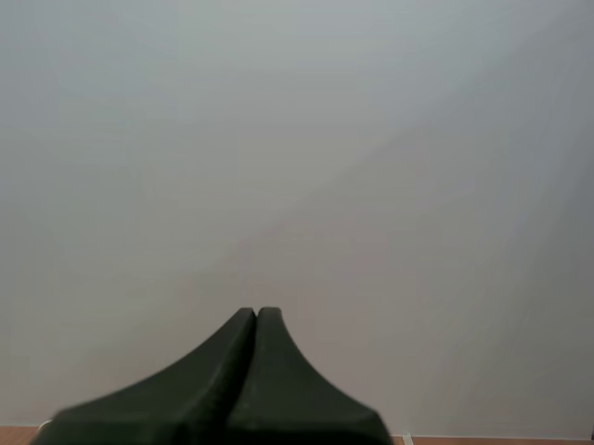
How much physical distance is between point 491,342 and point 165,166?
1.543 feet

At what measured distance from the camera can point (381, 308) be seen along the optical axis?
1.512 ft

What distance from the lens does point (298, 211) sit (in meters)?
0.431

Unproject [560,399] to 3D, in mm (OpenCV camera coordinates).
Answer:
(359, 238, 490)

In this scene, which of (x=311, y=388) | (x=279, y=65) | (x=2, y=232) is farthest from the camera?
(x=2, y=232)

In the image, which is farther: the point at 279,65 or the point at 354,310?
the point at 354,310

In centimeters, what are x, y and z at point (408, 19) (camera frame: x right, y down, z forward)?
(11.7, -22.1, 38.1)

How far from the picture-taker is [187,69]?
392mm

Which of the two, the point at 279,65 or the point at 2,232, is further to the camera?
the point at 2,232

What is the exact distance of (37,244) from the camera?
0.447 metres

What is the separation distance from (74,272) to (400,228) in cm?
41.4

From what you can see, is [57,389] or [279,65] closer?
[279,65]

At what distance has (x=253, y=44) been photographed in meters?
0.386

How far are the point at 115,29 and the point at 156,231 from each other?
0.227 m

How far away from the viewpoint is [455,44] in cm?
38.7

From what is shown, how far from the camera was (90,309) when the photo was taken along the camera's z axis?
468mm

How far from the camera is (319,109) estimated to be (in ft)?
1.321

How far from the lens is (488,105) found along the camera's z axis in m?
0.401

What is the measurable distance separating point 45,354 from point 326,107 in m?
0.495

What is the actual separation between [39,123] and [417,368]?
1.832ft

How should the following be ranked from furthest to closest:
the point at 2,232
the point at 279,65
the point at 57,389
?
the point at 57,389
the point at 2,232
the point at 279,65

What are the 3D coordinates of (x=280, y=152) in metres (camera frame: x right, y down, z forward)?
(-0.021, -0.085, 0.414)

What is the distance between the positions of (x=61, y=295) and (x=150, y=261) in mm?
133
